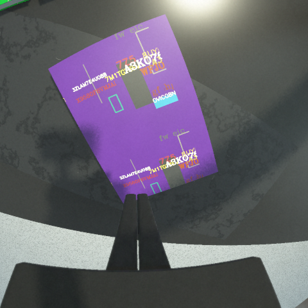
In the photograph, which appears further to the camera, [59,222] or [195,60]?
[59,222]

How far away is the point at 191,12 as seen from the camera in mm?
205

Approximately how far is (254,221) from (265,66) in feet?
0.934

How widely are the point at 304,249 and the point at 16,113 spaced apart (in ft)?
9.459

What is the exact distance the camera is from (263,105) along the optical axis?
0.264 metres

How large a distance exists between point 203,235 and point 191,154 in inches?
7.89

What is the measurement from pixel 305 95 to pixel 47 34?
366 mm

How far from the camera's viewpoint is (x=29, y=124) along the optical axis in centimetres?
25.5

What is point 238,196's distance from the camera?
1.105 ft

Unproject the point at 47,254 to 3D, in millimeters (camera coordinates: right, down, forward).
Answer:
(-968, 936, 1623)

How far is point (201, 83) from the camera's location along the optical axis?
0.247m

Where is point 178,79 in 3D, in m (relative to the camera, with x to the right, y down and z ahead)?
(0.027, -0.079, 0.215)

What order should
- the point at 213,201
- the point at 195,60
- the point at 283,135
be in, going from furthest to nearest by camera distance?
1. the point at 213,201
2. the point at 283,135
3. the point at 195,60

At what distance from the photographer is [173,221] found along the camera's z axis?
1.158ft

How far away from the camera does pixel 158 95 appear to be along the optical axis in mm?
222

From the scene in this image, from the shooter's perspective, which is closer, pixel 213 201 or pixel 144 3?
pixel 144 3

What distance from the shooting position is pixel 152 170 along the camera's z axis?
26.5cm

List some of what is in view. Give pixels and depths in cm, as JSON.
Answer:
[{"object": "book", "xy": [138, 109], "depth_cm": 22.8}]
